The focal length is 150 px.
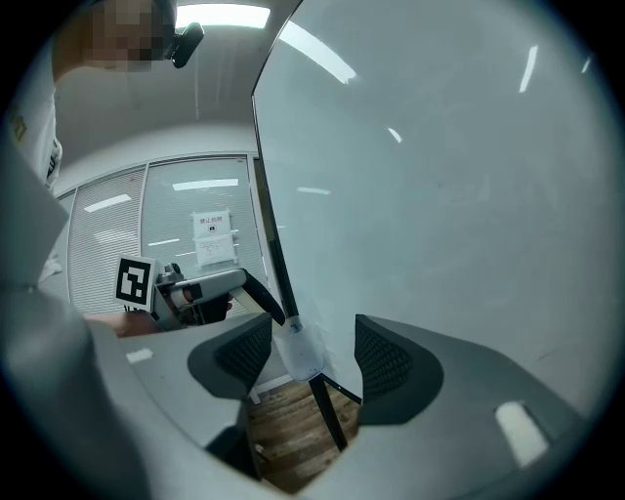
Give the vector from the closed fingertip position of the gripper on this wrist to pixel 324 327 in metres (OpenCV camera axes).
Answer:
(0.025, 0.077, 0.115)

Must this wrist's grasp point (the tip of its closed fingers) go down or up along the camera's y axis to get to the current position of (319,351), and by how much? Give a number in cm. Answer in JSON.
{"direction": "down", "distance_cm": 12.4}

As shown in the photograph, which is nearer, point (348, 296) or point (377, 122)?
point (377, 122)

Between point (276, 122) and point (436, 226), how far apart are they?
0.331 meters

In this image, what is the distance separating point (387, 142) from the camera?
0.101 m

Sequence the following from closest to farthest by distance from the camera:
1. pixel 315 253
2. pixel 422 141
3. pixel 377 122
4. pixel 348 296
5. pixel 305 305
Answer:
pixel 422 141, pixel 377 122, pixel 348 296, pixel 315 253, pixel 305 305

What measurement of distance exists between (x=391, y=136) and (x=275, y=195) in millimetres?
241

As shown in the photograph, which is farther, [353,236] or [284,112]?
[284,112]

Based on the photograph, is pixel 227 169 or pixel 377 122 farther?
pixel 227 169

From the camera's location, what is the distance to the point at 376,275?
0.135 metres

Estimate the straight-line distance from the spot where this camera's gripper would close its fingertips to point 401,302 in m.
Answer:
0.086

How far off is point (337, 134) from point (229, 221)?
1332mm

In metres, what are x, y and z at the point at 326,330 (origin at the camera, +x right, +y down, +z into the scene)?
(0.021, 0.134, 0.219)

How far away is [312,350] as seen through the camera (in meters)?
0.214

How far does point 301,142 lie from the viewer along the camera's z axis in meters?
0.195

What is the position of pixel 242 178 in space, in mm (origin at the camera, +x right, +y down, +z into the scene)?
(-724, -710, 1348)

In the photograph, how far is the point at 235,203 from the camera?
1273 mm

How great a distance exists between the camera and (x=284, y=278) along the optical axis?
310 millimetres

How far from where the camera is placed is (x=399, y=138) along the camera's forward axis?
0.091 m

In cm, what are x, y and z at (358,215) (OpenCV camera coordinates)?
(4.5, -3.2, 14.1)

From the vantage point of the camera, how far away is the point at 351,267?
0.526 ft

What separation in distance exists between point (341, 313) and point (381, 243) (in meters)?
0.112

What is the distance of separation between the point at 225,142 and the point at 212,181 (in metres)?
0.557

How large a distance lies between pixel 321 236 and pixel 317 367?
0.217 m

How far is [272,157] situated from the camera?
28.1cm

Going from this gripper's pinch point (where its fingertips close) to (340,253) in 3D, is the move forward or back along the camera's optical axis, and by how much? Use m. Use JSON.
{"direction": "forward", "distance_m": 0.064}

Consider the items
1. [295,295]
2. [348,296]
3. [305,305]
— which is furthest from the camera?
[295,295]
